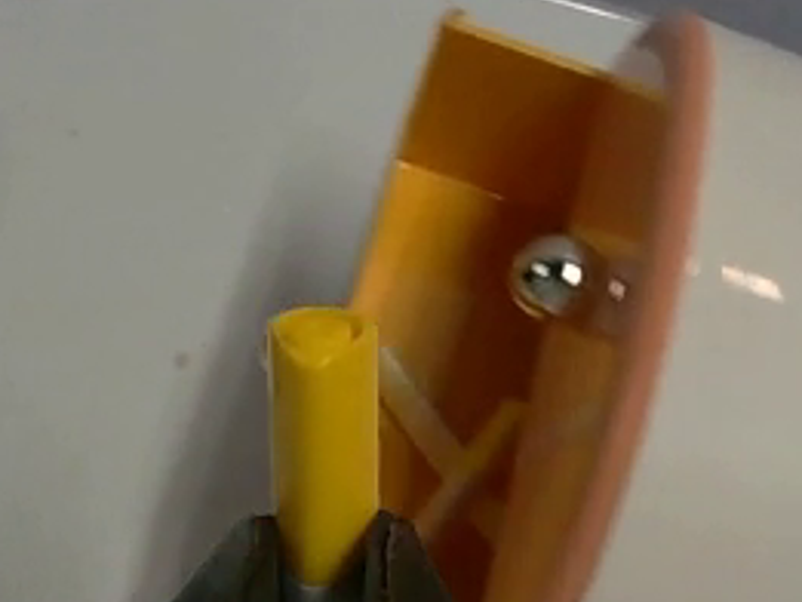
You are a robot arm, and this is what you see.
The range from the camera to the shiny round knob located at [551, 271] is 29.8 centimeters.
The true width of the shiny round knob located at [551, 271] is 1.9 centimeters.
